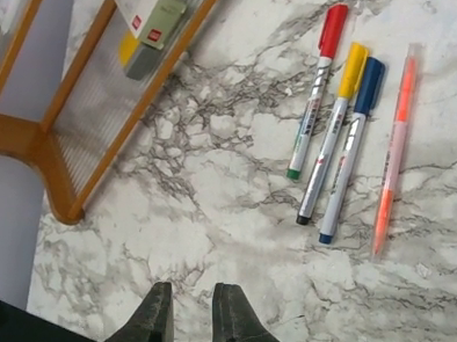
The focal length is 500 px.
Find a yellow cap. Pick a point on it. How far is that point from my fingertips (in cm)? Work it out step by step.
Where the fingertips would meet: at (198, 291), depth ≈ 14.9 cm
Yellow cap: at (356, 52), depth ≈ 37.7 cm
Ahead = object depth − fingertip depth = 37.7 − 14.9 = 22.8 cm
Right of the fingertips ≈ 10.8 cm
Down from the fingertips ≈ -15.1 cm
Distance = √(ahead² + right² + down²) = √(22.8² + 10.8² + (-15.1)²) = 29.4 cm
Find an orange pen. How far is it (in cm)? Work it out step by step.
Pixel: (400, 124)
Edge pixels: (376, 257), (416, 44)
Size in pixels = √((416 − 376)² + (257 − 44)²) = 217 px
Physical size ≈ 15.2 cm
Depth = focal length × physical size / size in pixels = 500 × 15.2 / 217 = 35.0 cm
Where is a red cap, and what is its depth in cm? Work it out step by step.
Pixel: (339, 11)
Edge pixels: (324, 55), (339, 3)
Size in pixels = √((339 − 324)² + (55 − 3)²) = 54 px
Physical size ≈ 4.2 cm
Depth = focal length × physical size / size in pixels = 500 × 4.2 / 54 = 38.9 cm
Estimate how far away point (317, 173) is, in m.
0.395
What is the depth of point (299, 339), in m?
0.406
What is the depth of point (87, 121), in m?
0.674
